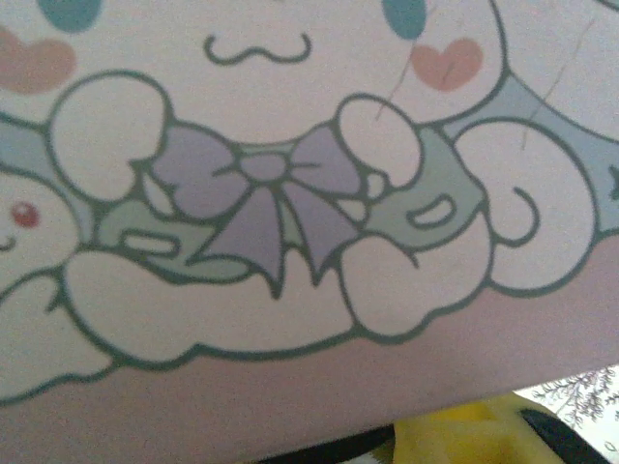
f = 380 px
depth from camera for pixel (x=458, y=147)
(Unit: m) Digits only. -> 0.039
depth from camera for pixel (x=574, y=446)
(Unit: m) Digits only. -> 0.054
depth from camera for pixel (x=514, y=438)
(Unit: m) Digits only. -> 0.056
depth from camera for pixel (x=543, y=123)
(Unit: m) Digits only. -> 0.040
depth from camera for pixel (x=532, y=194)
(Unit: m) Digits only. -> 0.041
